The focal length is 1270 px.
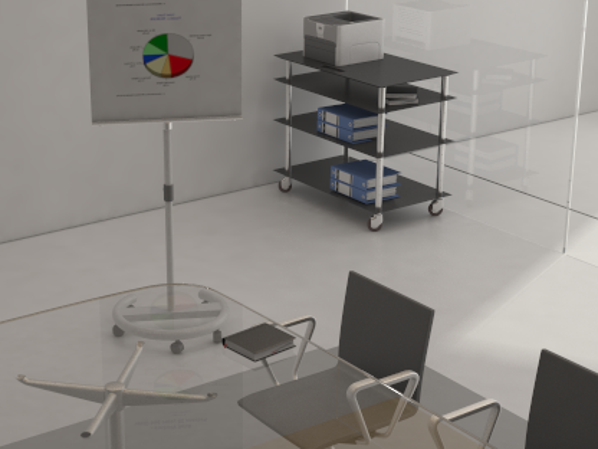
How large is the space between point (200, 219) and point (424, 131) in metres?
1.41

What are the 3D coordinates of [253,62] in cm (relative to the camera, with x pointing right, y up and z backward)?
(-28, 98, -771)

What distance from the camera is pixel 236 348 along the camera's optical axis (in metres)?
4.11

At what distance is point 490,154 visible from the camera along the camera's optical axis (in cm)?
726

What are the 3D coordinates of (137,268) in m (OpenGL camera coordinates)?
(-0.85, -0.23, -6.69)

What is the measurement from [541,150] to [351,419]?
356cm

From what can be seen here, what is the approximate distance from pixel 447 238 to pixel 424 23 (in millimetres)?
1274

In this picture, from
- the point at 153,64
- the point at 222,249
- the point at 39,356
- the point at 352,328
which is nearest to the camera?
the point at 39,356

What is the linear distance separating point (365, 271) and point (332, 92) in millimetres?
1209

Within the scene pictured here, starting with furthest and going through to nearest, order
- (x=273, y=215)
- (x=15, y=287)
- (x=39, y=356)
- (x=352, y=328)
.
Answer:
1. (x=273, y=215)
2. (x=15, y=287)
3. (x=352, y=328)
4. (x=39, y=356)

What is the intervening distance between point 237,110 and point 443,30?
215 cm

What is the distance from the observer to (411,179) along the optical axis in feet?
25.7

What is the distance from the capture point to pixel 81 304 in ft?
14.6

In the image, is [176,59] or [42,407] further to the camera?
[176,59]

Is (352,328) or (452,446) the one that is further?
(352,328)

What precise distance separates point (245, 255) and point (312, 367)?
2.90 m

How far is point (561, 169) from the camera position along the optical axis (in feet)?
22.5

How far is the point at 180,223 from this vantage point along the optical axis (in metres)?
7.34

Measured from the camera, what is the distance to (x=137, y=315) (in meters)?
4.36

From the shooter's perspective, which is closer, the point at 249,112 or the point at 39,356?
the point at 39,356

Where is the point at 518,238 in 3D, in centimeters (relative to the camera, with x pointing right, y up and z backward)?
(120, -7, -720)

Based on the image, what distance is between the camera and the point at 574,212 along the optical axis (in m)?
6.86

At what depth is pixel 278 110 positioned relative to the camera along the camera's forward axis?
793 cm
